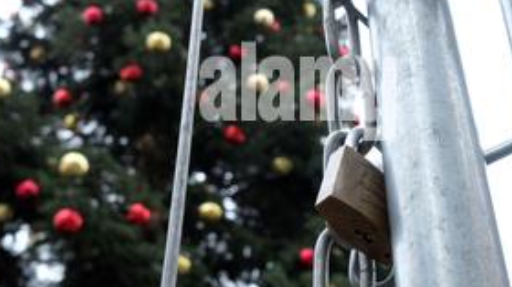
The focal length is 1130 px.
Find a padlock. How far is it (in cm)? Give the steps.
Position in the image: (355, 203)
Edges: (337, 150), (379, 262)
Size in pixels = √((379 − 337)² + (262 − 150)²) = 120 px
Actual size ≈ 5.9 cm
Depth = focal length × actual size / size in pixels = 1130 × 5.9 / 120 = 55.6 cm
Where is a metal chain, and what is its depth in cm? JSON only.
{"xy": [357, 139], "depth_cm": 59.4}
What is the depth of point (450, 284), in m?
0.497
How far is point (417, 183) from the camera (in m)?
0.528
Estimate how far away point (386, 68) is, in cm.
57.6
